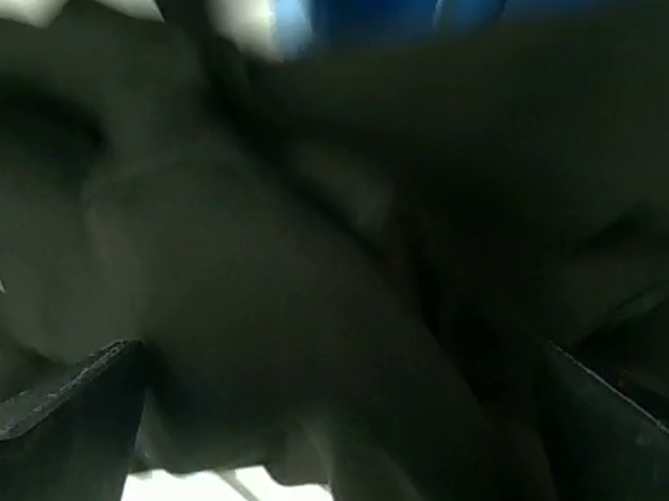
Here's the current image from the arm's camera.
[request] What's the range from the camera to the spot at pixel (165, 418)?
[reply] 14.9 centimeters
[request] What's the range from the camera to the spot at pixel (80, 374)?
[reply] 12.4 centimeters
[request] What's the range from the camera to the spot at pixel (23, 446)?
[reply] 9.4 centimeters
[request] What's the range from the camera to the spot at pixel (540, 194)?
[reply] 20.6 centimeters
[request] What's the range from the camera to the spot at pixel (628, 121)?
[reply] 18.9 centimeters
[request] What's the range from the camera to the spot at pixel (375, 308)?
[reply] 14.7 centimeters
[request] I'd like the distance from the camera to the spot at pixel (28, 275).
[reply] 26.5 centimeters
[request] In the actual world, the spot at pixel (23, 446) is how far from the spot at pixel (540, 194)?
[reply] 16.0 centimeters
